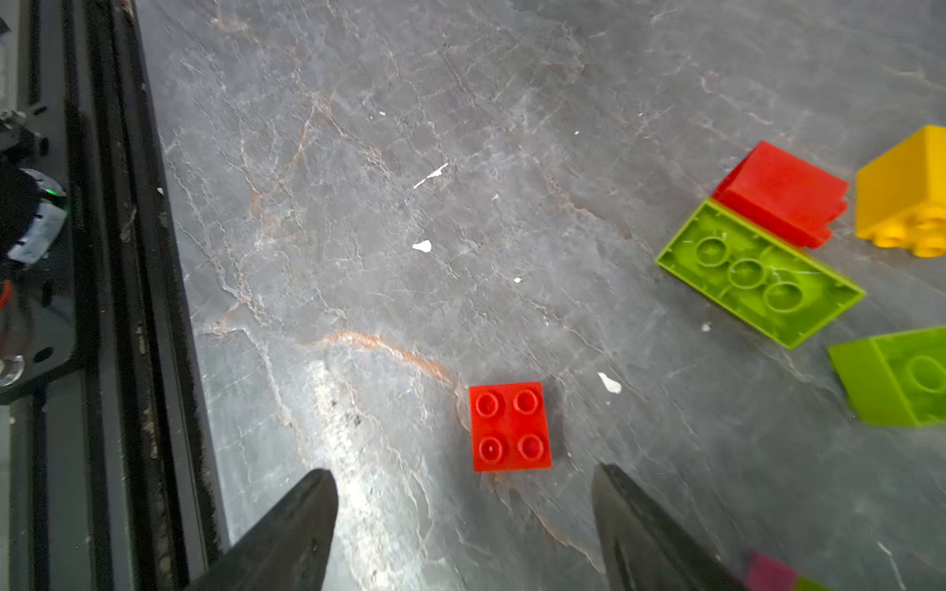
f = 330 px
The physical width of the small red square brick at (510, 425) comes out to 0.03 meters.
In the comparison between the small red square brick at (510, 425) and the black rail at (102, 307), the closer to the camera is the small red square brick.
